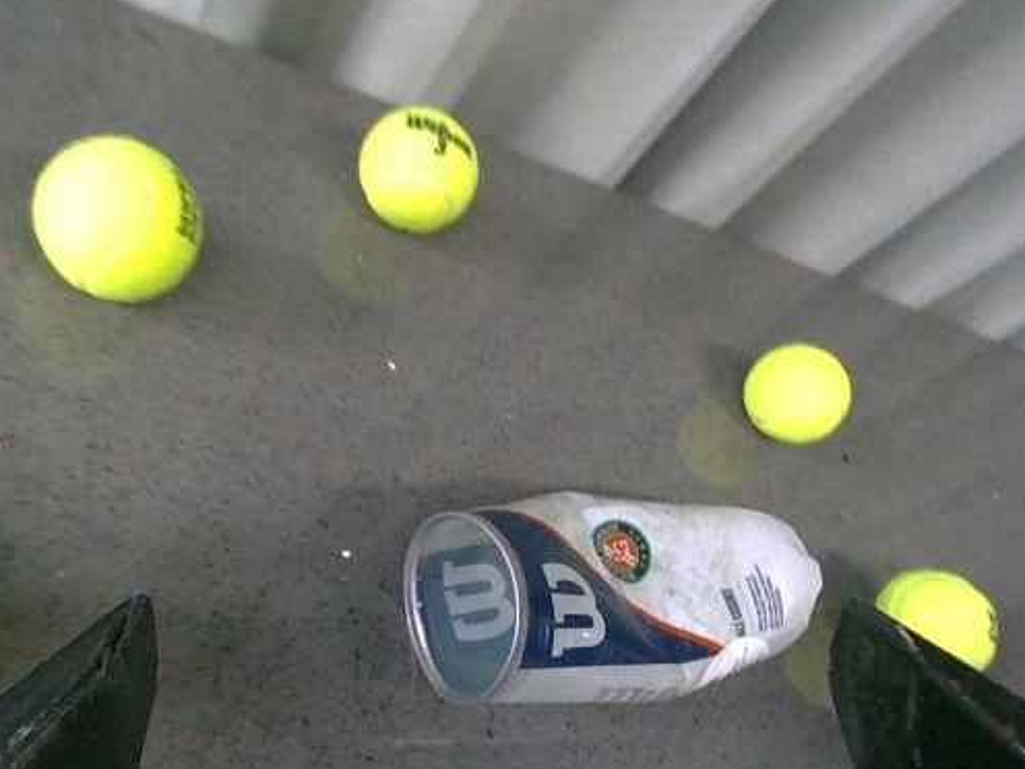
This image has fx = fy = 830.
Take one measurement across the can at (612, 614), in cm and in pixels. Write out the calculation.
Real size ≈ 8.7 cm
Opposite edges: (612, 499), (612, 701)
Size in pixels = 701 - 499 = 202 px
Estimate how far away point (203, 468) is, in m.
0.347
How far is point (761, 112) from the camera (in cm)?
61.2
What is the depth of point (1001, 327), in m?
0.885
